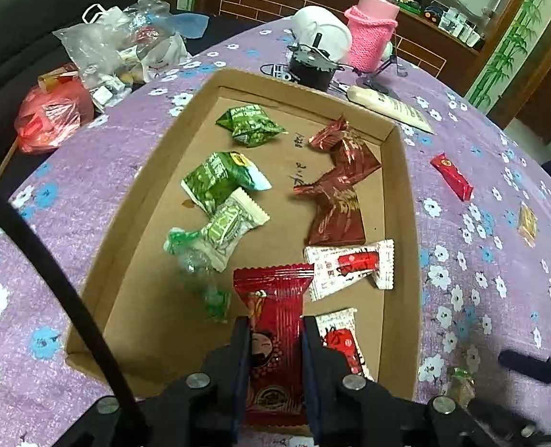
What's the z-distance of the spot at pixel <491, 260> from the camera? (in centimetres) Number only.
29.0
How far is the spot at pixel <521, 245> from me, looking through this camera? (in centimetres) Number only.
33.0
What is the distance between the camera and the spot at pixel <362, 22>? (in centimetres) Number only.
39.1
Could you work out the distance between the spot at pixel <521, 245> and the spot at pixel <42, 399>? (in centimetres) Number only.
57.1
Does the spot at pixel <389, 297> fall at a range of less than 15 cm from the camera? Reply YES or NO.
NO
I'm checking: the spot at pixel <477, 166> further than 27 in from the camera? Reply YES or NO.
NO
